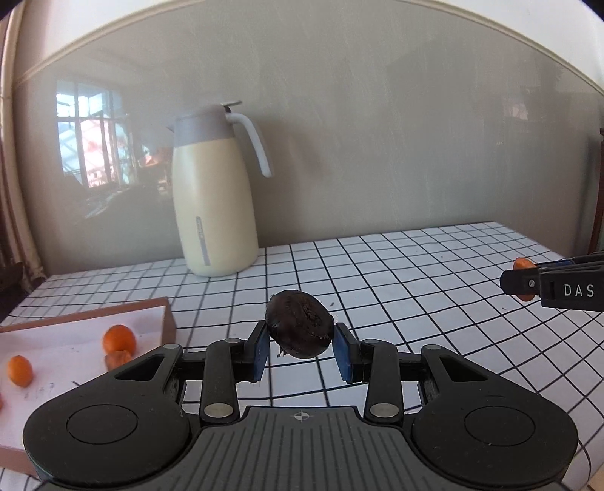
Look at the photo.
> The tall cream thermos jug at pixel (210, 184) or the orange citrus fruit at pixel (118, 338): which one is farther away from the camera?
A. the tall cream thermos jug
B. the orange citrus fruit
A. the tall cream thermos jug
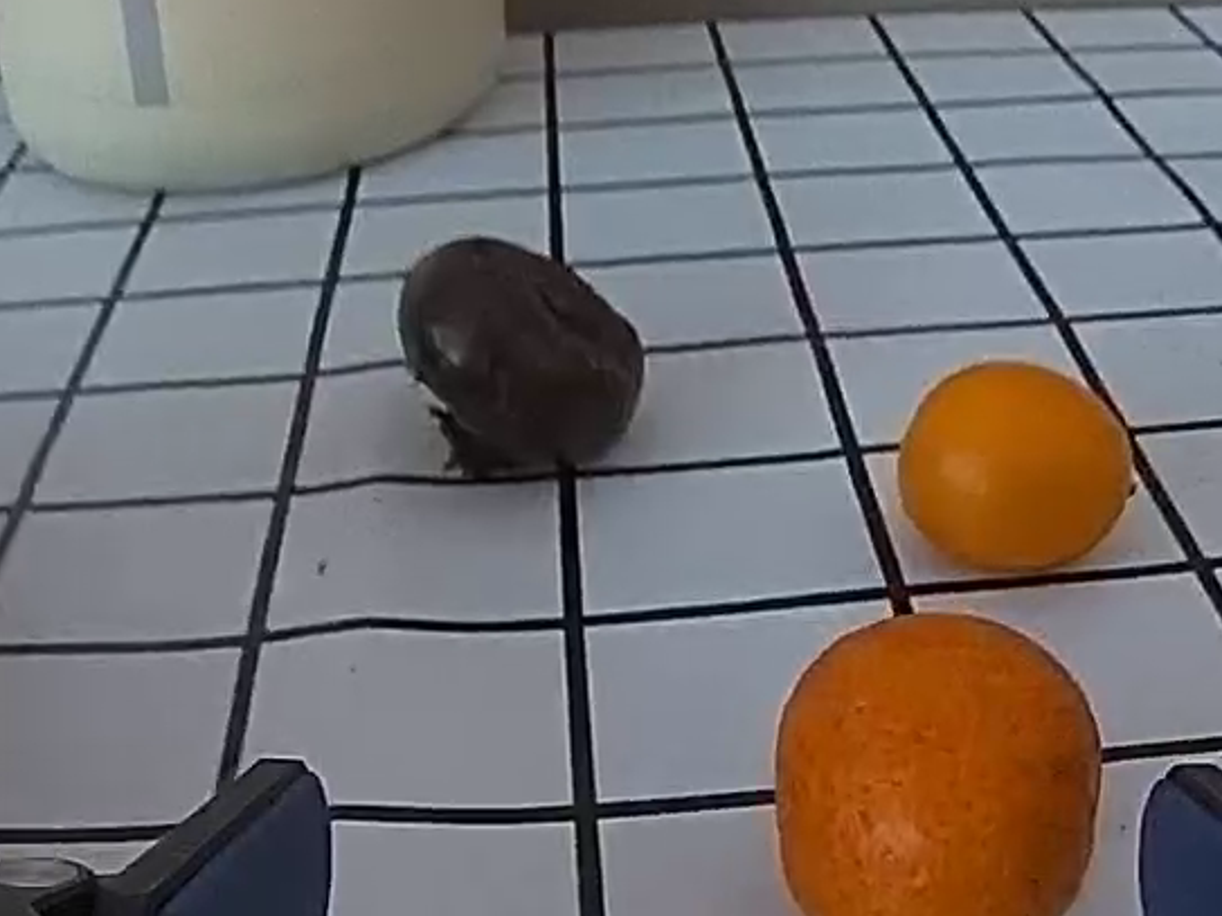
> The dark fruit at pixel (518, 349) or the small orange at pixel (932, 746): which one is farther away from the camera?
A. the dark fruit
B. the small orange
A. the dark fruit
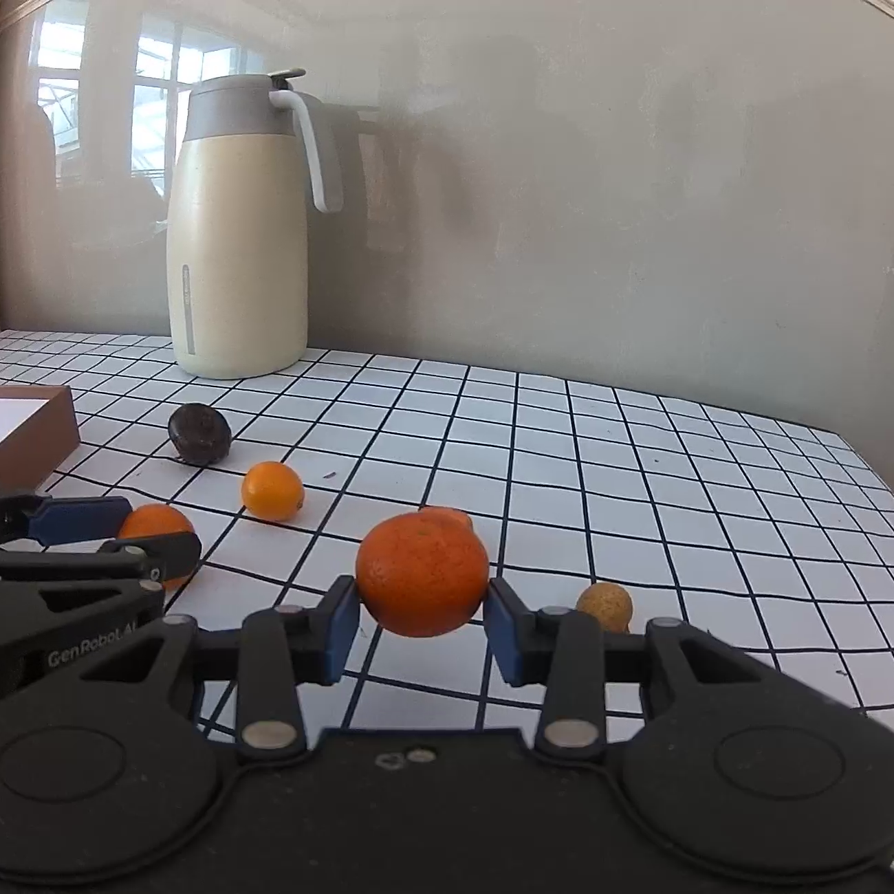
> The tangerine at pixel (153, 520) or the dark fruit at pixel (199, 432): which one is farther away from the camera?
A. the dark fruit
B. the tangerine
A. the dark fruit
